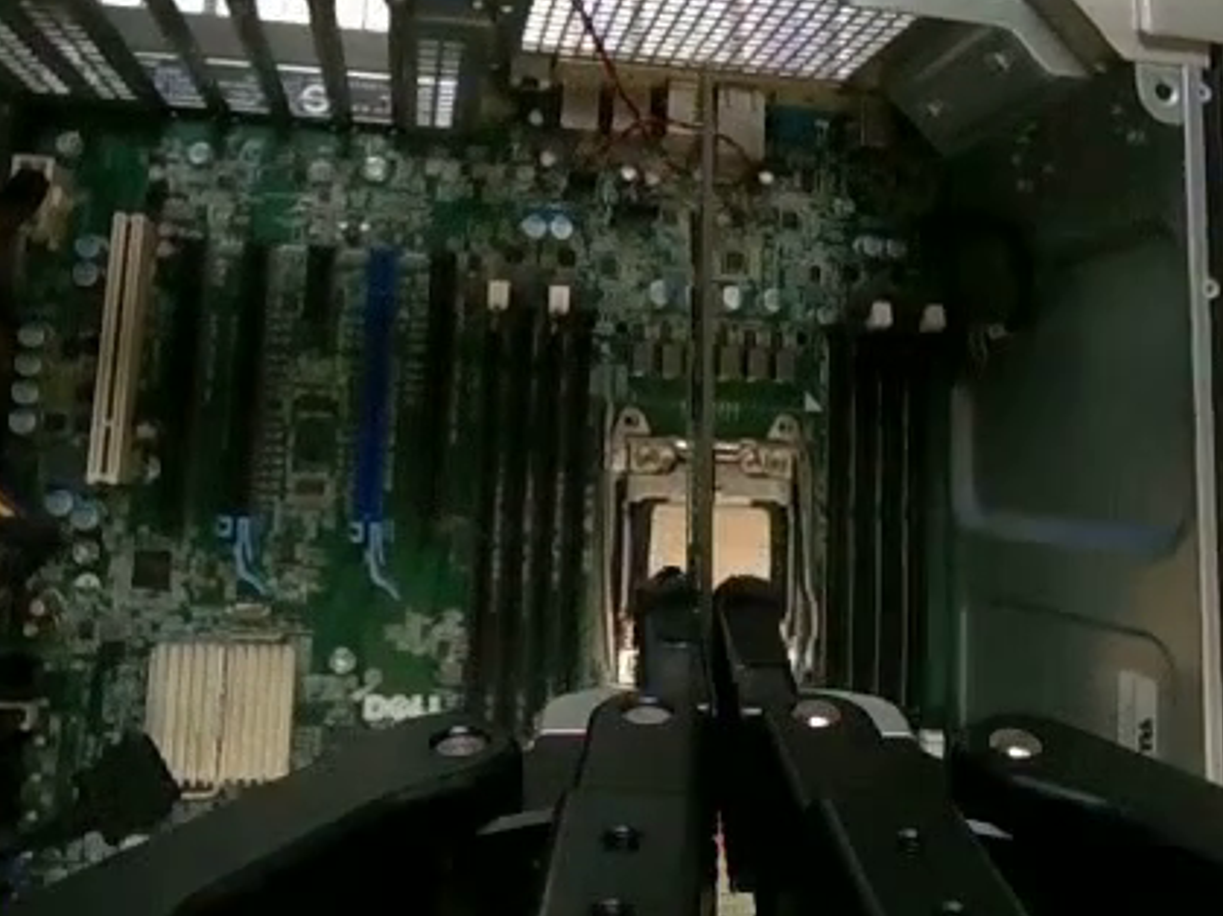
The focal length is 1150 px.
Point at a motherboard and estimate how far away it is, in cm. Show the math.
Location: (360, 404)
Opposite edges: (35, 474), (910, 440)
Size in the image = √((910 - 35)² + (474 - 440)²) = 876 px
Physical size ≈ 29.6 cm
Distance = focal length · physical size / size in the image = 1150 · 29.6 / 876 = 38.9 cm
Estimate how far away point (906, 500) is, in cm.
41.4
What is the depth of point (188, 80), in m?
0.353
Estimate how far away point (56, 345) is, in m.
0.371
